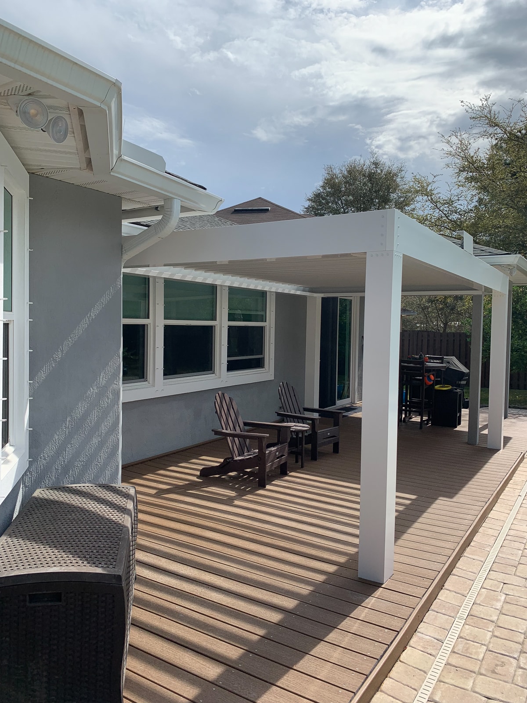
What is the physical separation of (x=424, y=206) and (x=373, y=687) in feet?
71.4

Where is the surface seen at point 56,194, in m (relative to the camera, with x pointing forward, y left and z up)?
(3.23, 1.28, 0.97)

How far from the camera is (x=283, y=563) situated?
3.49 metres

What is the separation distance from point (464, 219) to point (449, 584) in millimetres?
18571

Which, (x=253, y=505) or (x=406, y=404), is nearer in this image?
(x=253, y=505)

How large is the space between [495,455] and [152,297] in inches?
191

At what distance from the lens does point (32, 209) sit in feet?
10.1

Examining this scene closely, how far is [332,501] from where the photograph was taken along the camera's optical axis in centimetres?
482

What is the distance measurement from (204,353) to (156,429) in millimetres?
1352

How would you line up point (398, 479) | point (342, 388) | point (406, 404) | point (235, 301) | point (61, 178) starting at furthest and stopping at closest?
point (342, 388)
point (406, 404)
point (235, 301)
point (398, 479)
point (61, 178)

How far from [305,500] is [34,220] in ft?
10.8

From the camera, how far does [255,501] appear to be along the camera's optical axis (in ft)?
15.8

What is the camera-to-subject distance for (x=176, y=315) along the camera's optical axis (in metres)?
6.49

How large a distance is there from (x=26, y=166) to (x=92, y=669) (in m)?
2.51

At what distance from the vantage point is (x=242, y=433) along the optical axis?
17.2 feet

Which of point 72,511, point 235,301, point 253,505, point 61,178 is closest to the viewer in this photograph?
point 72,511

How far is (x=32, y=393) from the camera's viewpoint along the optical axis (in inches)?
122

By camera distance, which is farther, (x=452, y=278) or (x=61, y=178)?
(x=452, y=278)

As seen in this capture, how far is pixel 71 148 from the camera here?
8.48 ft

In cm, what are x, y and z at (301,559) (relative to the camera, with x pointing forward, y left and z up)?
(356, -26, -142)

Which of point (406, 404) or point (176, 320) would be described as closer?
point (176, 320)

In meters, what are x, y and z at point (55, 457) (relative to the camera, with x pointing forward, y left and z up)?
(3.30, 1.32, -0.67)

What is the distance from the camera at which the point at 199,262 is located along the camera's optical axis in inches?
155
